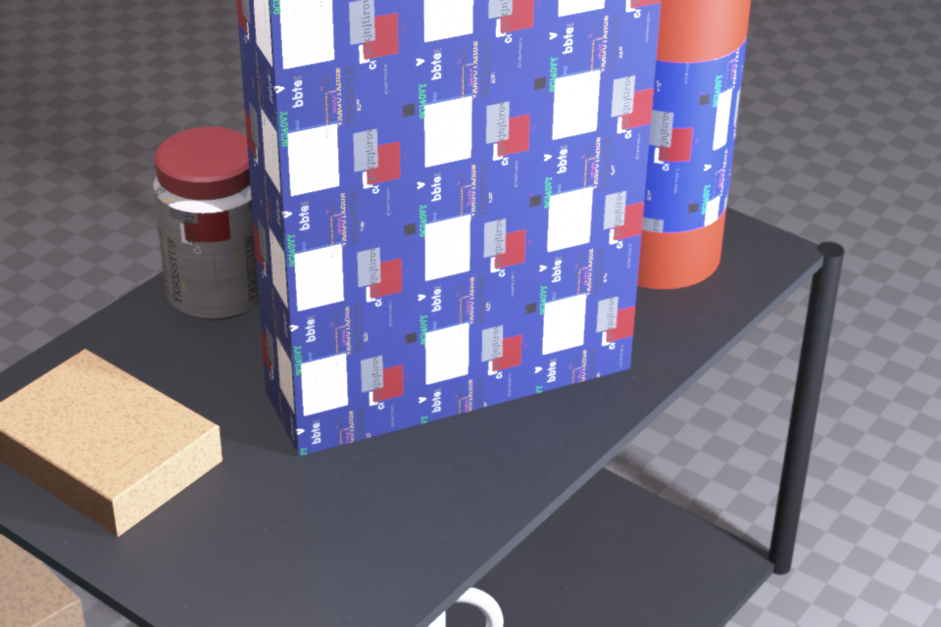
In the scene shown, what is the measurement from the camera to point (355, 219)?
84.8 centimetres

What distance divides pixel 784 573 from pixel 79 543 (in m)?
0.550

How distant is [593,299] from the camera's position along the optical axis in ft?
3.084

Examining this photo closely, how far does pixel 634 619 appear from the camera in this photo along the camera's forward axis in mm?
1187

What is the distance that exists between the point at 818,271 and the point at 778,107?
0.687 meters

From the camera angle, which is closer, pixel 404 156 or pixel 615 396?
pixel 404 156

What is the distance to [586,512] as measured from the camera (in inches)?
49.92

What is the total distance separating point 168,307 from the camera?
102.2 cm

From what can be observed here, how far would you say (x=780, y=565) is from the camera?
122.7cm

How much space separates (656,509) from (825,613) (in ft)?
0.464

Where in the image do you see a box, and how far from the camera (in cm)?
(105, 441), 89.2 cm

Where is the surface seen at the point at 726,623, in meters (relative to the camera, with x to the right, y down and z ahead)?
(0.172, 0.208, 1.195)

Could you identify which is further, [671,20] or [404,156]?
[671,20]

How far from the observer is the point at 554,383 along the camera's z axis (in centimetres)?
96.4

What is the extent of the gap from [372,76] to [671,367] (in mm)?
273

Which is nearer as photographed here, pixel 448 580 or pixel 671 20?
pixel 448 580

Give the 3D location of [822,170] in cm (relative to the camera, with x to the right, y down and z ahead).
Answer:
(32.6, -13.2, 164.7)

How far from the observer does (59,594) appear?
3.737 feet
